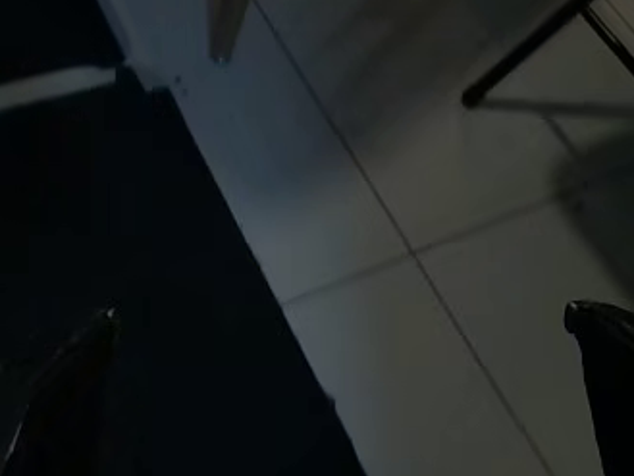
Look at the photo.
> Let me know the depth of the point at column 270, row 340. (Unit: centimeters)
Around 77.2 cm.
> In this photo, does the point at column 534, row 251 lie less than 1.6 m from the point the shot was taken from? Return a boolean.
True
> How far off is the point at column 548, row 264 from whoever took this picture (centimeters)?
Its depth is about 90.8 cm.
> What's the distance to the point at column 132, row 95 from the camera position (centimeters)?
The point at column 132, row 95 sits about 85.6 cm away.
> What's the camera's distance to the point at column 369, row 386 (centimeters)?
78.0 cm from the camera.
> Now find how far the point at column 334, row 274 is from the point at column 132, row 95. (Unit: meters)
Approximately 0.299 m.
